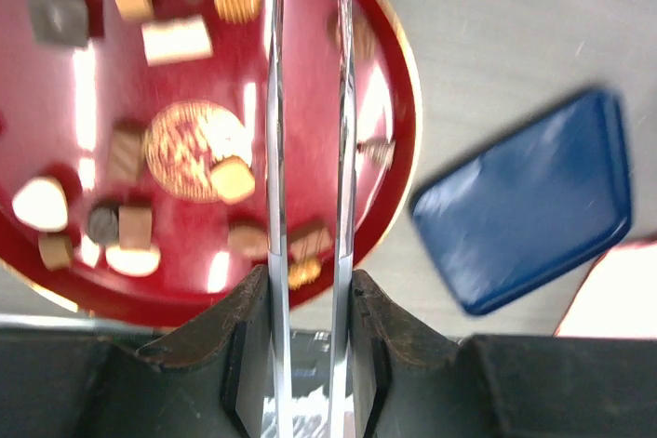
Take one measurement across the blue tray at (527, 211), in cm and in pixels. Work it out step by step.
Real span ~ 18.8 cm
Edges: (435, 264), (625, 154)
Span in pixels = sqrt((625 - 435)**2 + (264 - 154)**2) = 220 px
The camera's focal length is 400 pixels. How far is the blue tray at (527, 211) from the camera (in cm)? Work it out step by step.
Depth = focal length * real span / span in pixels = 400 * 18.8 / 220 = 34.2 cm
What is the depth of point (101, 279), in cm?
32.3
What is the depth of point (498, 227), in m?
0.371
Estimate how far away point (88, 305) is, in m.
0.309
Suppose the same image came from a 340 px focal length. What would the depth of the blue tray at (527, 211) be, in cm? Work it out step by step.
Depth = focal length * real span / span in pixels = 340 * 18.8 / 220 = 29.1 cm
